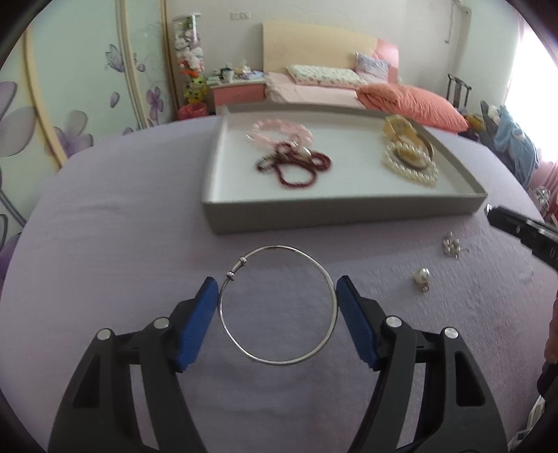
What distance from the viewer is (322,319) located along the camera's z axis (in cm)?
12.8

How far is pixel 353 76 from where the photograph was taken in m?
1.477

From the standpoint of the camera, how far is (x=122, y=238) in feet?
0.529

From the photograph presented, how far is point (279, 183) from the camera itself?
20.6 cm

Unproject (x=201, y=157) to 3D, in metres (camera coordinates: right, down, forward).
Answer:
(-0.093, -0.085, 0.238)

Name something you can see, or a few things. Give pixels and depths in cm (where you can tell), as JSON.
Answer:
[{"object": "pearl earring", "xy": [422, 279], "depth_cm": 13.8}, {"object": "thin silver bangle", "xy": [278, 304]}]

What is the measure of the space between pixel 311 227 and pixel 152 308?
0.138 metres

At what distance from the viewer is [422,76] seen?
5.695ft

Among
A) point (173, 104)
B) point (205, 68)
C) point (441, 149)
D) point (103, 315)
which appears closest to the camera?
point (103, 315)

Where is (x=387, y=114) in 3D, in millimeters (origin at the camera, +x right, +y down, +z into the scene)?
(187, -195, 296)

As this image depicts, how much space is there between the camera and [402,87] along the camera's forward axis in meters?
1.018

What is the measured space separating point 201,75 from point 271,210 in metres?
2.021

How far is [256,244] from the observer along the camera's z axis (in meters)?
0.163

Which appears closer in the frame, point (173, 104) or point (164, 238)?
point (164, 238)

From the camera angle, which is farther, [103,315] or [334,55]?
[334,55]

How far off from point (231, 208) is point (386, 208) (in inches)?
4.91

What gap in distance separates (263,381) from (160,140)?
1.070 ft

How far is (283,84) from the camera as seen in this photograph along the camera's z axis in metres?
1.414
